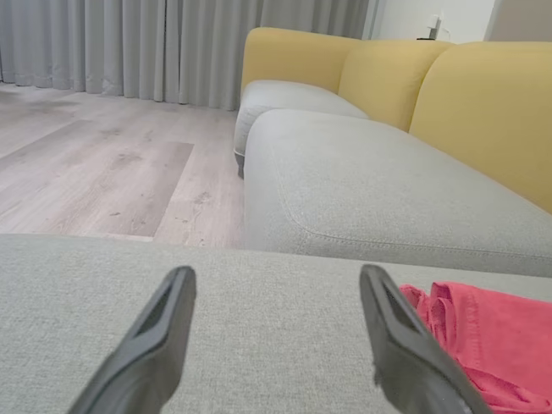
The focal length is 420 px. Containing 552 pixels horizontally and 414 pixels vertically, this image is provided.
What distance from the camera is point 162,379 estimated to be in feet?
0.247

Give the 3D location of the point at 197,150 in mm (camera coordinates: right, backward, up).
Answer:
(-415, -2235, 297)

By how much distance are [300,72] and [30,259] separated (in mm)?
2677

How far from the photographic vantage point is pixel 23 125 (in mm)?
2220

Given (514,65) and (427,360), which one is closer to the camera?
(427,360)

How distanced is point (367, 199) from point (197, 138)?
197.8cm

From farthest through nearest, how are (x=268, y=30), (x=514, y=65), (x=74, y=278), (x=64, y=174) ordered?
(x=268, y=30), (x=64, y=174), (x=514, y=65), (x=74, y=278)

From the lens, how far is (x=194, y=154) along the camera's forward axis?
2.127 meters

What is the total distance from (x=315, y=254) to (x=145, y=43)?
3330 millimetres

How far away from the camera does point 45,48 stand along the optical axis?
131.15 inches

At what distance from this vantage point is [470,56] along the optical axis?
1.329 metres

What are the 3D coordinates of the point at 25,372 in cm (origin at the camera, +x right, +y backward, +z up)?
(-14.2, -22.3, -9.3)

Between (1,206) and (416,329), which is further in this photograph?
(1,206)

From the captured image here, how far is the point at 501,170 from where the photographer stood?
102.9 cm

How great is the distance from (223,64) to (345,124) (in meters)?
2.489

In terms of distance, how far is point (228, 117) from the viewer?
332.5 centimetres

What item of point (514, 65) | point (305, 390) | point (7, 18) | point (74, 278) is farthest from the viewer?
point (7, 18)

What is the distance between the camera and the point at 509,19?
1.622 m

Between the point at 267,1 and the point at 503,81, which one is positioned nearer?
the point at 503,81

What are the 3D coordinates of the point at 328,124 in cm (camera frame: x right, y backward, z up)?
(15.6, -128.1, 24.8)

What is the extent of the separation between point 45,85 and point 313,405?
12.715ft

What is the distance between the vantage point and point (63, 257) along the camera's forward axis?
363mm

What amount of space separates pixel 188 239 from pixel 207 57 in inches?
103.66
